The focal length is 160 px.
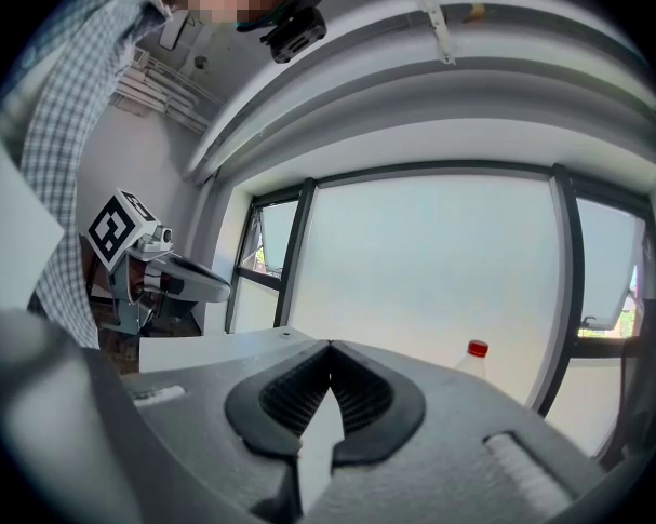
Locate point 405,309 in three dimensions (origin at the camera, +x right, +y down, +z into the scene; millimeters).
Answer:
(407, 252, 790)

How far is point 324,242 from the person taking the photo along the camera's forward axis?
3.824 ft

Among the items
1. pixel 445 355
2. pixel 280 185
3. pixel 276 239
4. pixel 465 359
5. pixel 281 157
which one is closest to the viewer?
pixel 465 359

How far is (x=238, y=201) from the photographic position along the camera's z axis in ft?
5.358

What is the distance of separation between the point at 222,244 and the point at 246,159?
36.47 inches

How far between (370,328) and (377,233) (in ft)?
1.843

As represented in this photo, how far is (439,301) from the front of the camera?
0.701 meters

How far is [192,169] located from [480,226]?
2.754 meters

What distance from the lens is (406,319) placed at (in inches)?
30.60

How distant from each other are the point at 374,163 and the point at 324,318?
3.451ft

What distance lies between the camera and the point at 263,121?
856mm

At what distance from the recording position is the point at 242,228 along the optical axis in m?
1.727

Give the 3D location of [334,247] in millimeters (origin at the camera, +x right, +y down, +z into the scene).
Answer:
(44, -96, 1110)

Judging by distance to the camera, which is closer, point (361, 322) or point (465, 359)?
point (465, 359)

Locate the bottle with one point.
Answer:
[477,353]

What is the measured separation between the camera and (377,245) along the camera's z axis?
937 millimetres

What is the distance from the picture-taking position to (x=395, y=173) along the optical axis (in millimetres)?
882

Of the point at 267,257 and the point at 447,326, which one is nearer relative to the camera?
the point at 447,326
